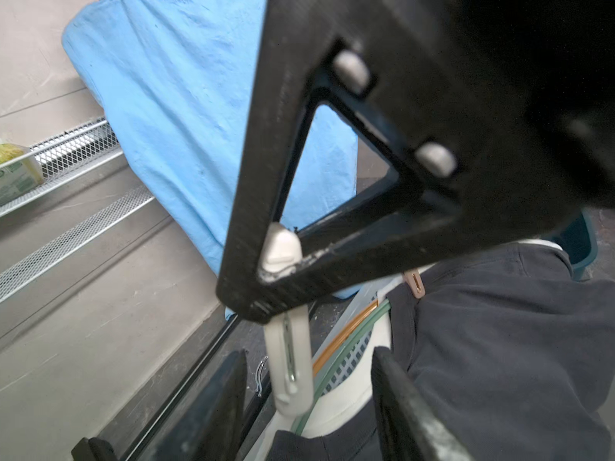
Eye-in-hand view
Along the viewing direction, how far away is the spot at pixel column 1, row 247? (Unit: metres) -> 0.394m.
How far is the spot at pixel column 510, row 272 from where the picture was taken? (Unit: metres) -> 0.242m.
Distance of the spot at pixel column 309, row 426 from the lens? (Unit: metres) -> 0.250m.
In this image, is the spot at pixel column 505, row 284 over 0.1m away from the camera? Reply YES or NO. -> YES.
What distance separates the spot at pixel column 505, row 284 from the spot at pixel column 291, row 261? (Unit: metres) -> 0.240m.
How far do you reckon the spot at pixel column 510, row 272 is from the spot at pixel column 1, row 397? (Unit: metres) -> 0.718m.
